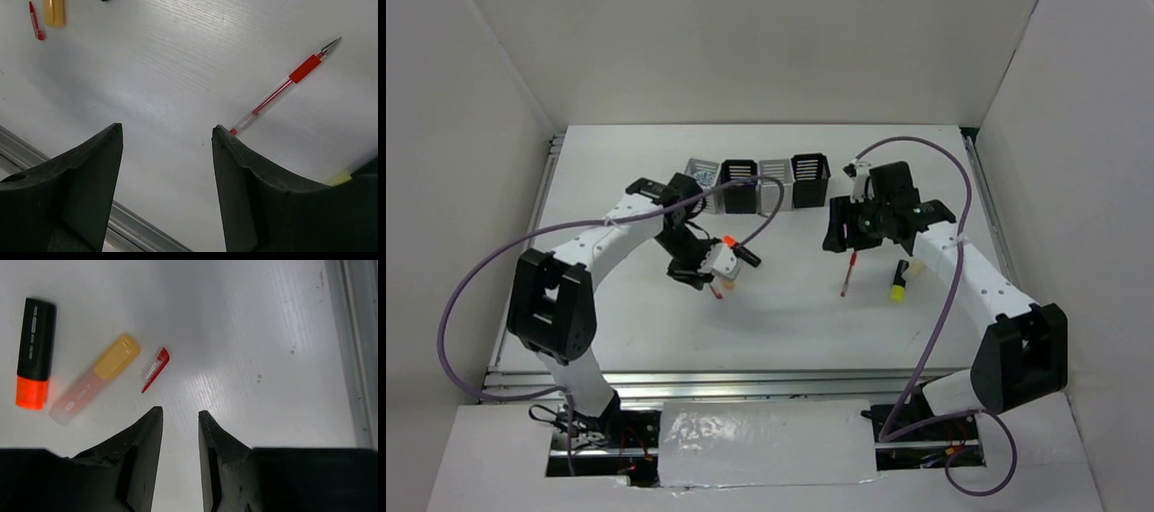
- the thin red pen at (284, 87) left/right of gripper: Right
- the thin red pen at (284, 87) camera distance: 10.2 inches
